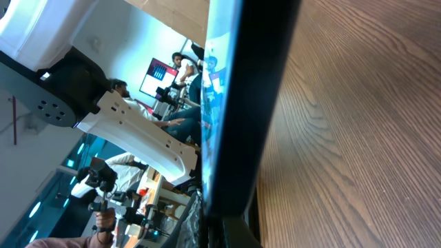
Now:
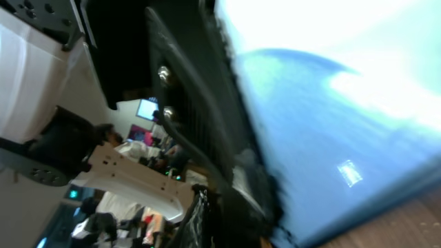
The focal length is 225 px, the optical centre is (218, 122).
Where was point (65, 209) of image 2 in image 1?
[62, 176]
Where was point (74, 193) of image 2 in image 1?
[71, 162]
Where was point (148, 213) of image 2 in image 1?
[143, 187]
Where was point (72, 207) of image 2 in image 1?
[68, 174]
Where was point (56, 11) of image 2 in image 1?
out of view
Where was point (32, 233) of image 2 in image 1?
[27, 196]
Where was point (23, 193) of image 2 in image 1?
[21, 156]
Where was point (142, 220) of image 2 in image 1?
[137, 192]
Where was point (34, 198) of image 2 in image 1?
[31, 162]
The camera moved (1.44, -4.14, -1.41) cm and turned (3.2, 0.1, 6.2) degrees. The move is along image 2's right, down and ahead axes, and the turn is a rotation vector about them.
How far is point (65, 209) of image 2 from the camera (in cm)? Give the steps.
Match in image 1: (62, 176)
Lens distortion: small
Without the rotation = (62, 176) rotated by (-3.2, -0.1, -6.2) degrees = (66, 207)
Disparity in y = 207 − 209 = -2 px, too small to triangulate
Depth by eye ≈ 361.5 cm
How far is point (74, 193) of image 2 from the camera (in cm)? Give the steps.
Match in image 1: (71, 162)
Lens distortion: small
Without the rotation = (71, 162) rotated by (-3.2, -0.1, -6.2) degrees = (74, 191)
Disparity in y = 191 − 193 = -2 px, too small to triangulate
Depth by eye ≈ 367.4 cm
